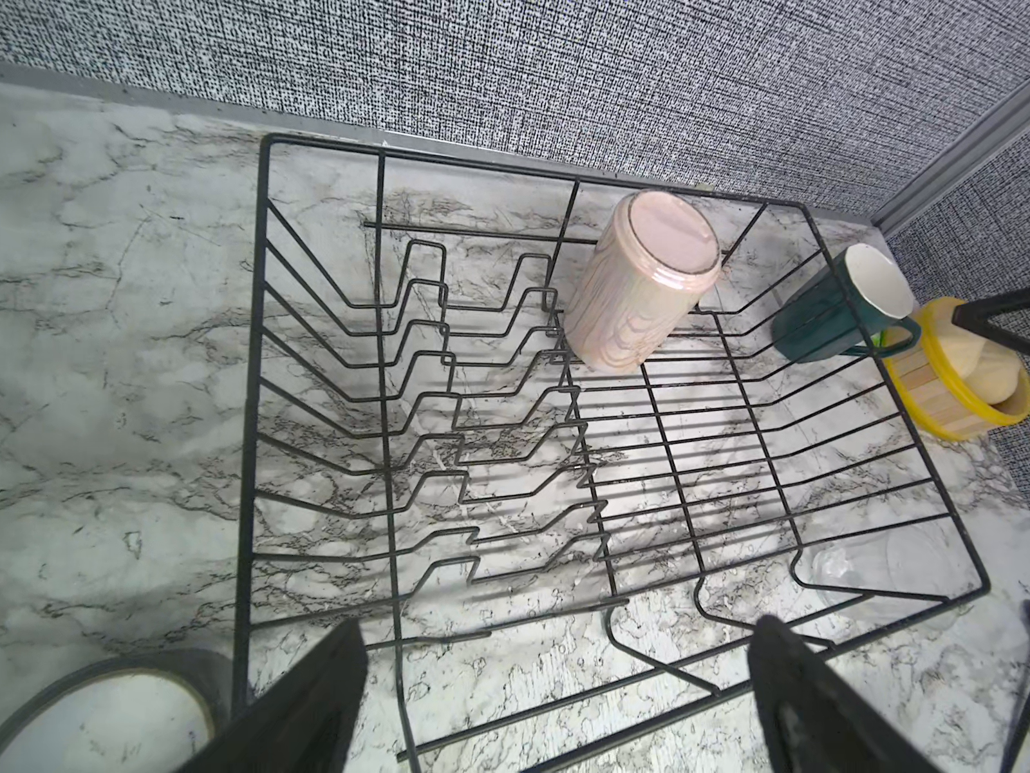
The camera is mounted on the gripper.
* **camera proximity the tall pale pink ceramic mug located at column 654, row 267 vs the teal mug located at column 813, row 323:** the tall pale pink ceramic mug
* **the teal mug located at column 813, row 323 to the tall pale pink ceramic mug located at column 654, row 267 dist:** 0.258 meters
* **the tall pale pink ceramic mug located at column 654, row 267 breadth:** 0.077 meters
